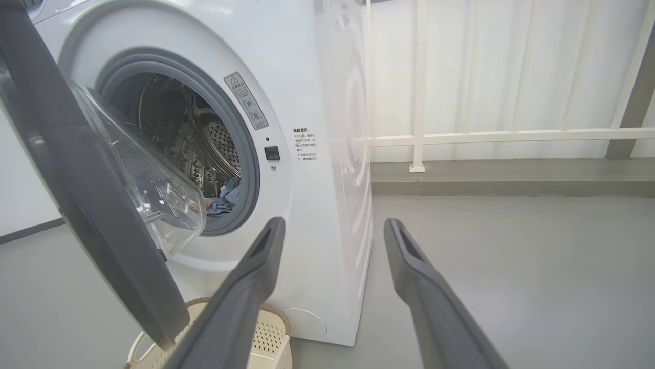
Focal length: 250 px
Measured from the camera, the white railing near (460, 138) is 39.8 in away.
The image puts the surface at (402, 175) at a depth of 44.0 in.
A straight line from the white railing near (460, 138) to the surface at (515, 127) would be 8.6 in long.
